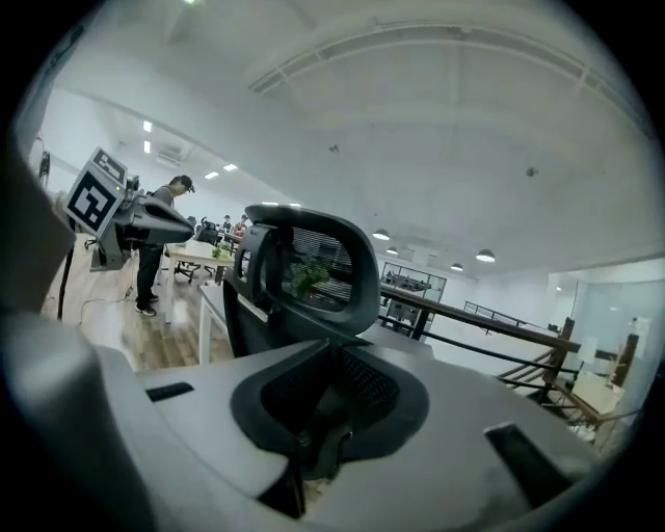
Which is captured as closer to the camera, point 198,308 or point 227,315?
point 227,315

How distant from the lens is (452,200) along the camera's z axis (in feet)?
9.105

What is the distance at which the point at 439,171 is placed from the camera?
234.9 centimetres

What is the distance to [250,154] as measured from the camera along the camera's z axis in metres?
2.208

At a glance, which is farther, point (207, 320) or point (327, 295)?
point (207, 320)

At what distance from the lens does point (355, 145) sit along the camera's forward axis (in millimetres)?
2493

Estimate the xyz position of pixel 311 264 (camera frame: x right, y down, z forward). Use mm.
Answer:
(-34, 3, 234)

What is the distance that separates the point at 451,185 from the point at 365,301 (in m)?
3.547

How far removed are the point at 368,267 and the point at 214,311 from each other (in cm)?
70.4

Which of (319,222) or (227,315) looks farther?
(227,315)

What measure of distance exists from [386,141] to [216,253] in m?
3.058

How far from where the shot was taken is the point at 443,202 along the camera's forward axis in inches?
117.08

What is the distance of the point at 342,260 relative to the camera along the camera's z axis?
0.221 m

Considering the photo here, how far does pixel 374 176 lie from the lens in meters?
3.116

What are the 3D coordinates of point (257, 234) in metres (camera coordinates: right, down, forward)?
(-0.110, -0.040, 0.208)

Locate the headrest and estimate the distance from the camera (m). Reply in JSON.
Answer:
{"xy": [307, 264], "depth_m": 0.235}

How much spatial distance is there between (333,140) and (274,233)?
315.1 cm

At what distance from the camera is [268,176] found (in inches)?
106.54
